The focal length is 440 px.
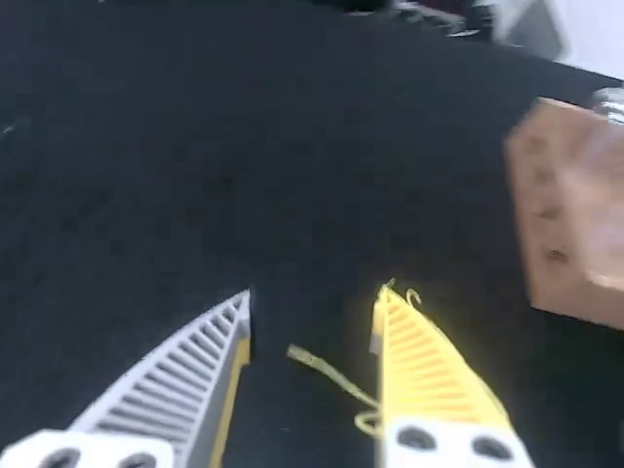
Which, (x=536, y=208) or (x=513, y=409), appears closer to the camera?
(x=513, y=409)

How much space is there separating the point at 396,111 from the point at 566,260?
17.7 centimetres

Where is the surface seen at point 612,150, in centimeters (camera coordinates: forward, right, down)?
(35.8, 25.2, -6.2)

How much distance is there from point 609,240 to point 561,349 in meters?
0.112

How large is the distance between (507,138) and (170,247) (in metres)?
0.302

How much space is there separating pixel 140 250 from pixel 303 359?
121 mm

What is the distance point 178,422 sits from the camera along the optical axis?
3.26 inches

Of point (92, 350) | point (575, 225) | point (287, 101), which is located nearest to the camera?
point (92, 350)

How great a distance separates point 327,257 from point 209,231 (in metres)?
0.079

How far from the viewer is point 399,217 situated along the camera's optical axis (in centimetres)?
32.2

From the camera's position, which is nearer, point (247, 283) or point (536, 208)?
point (247, 283)

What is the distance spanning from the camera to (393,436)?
2.97 inches

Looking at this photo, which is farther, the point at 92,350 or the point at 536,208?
the point at 536,208

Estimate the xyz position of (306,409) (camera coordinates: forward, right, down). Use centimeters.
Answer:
(24.3, 0.4, 9.9)

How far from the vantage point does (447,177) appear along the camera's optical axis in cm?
35.7

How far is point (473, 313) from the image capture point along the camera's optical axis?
0.979 feet

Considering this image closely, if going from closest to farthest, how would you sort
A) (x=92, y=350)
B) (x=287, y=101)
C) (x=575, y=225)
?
(x=92, y=350), (x=575, y=225), (x=287, y=101)

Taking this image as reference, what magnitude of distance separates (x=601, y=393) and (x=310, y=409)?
7.54 inches

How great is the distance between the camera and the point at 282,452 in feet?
0.755

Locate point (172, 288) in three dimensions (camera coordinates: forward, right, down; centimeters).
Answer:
(26.5, -7.6, 3.6)

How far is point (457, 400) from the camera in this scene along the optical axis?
87 mm

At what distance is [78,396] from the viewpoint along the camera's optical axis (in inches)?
8.95

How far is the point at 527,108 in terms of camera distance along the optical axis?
0.419 m
